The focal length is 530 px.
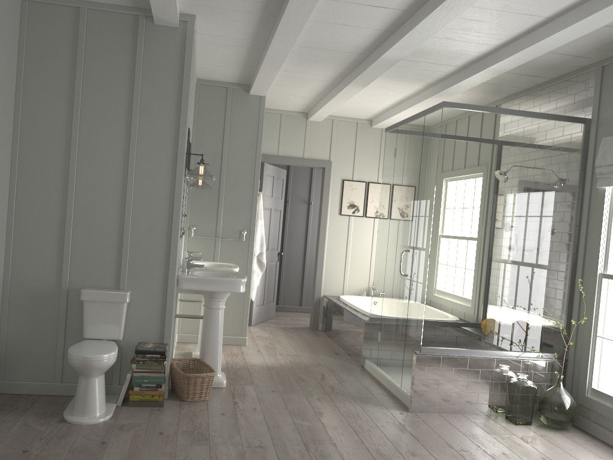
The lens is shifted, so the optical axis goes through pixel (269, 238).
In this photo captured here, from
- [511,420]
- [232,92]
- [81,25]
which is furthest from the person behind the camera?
[232,92]

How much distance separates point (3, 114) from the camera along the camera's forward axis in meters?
3.45

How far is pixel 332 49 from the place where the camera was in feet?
14.0

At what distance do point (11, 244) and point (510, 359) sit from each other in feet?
12.4

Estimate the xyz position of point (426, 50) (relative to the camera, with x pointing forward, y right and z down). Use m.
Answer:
(4.11, 1.22, -1.46)

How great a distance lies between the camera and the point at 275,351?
5.55m

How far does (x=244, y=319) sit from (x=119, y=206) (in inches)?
93.0

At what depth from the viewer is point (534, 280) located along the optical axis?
163 inches

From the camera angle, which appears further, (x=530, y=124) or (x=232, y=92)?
(x=232, y=92)

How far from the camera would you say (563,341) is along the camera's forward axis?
4.19 m

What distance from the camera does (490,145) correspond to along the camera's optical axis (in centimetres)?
404

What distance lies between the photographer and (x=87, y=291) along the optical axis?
12.0 feet

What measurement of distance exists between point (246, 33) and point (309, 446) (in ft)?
9.83

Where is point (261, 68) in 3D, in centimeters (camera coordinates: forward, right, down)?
(463, -7, -149)

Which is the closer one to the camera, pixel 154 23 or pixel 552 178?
pixel 154 23

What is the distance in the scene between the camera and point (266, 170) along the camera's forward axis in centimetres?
680

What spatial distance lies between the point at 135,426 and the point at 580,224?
3611 mm

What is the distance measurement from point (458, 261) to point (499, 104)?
2233 millimetres

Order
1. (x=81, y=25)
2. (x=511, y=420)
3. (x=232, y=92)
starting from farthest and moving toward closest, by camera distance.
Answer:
(x=232, y=92) → (x=511, y=420) → (x=81, y=25)

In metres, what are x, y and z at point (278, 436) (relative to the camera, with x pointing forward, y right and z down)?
(3.36, 0.05, 1.26)

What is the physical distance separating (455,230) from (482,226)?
23 cm

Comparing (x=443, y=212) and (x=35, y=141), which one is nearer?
(x=35, y=141)

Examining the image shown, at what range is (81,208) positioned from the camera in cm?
374
